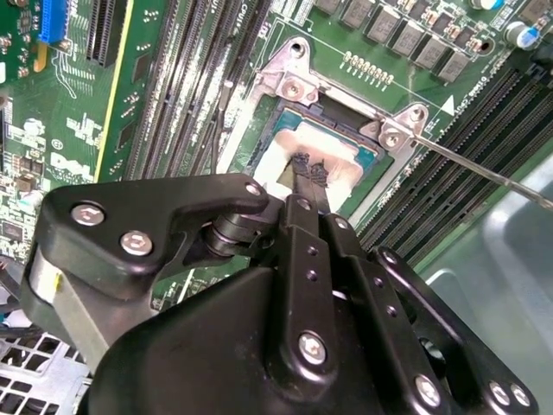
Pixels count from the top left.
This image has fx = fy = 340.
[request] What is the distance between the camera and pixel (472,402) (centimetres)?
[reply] approx. 7.9 cm
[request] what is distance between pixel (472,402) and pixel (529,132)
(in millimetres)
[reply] approx. 115 mm
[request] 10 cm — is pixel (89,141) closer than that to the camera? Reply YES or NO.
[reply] NO
